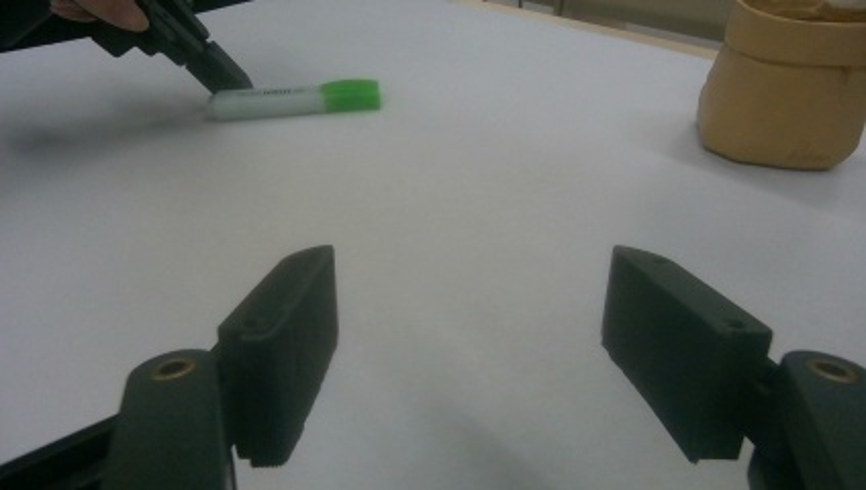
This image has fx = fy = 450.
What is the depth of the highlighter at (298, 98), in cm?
31.1
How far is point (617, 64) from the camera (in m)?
0.377
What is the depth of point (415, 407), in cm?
15.5
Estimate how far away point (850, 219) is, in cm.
22.1
